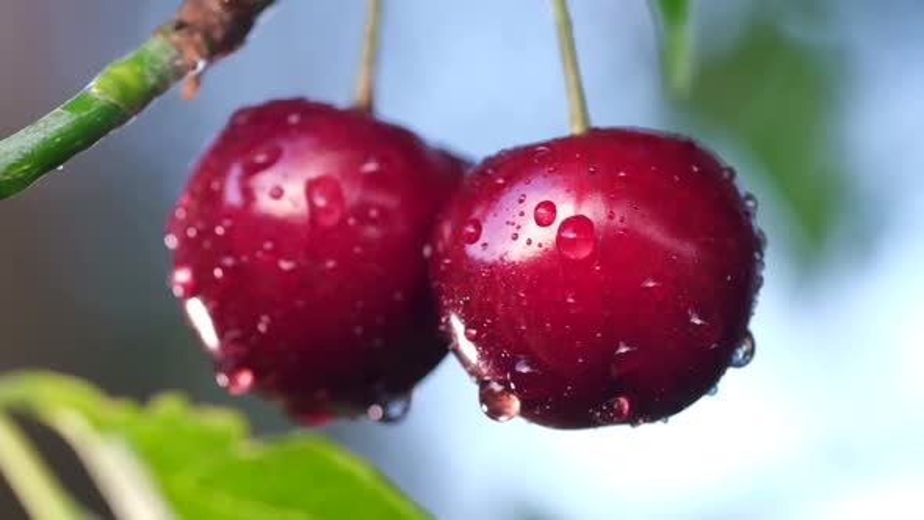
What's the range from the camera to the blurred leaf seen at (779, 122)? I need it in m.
0.31
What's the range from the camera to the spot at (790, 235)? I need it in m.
0.31
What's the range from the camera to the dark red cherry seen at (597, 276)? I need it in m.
0.17
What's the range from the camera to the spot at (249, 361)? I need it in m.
0.18
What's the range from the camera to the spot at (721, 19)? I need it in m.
0.32
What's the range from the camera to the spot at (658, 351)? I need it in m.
0.17
